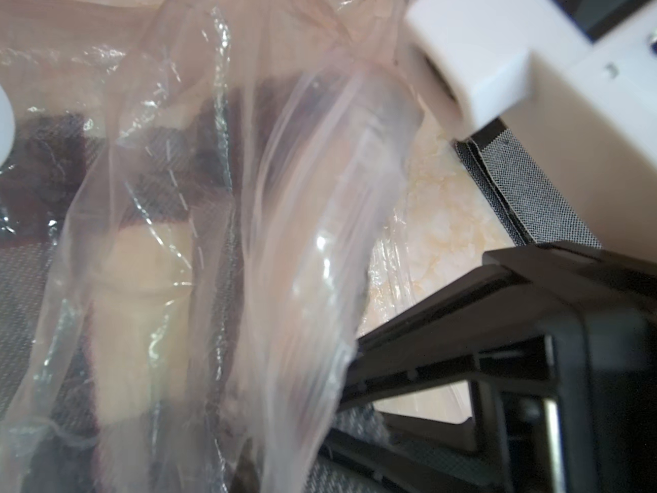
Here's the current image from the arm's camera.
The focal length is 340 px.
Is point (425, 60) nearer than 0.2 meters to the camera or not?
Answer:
Yes.
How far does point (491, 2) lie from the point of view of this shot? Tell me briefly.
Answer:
About 0.08 meters.
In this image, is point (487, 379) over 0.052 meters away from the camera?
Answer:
Yes.
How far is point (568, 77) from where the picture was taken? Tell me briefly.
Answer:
Depth: 0.07 meters.
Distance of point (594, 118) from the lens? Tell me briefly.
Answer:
0.08 meters.
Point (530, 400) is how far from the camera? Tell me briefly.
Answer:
Maybe 0.09 meters.
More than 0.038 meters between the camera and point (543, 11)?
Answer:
Yes.
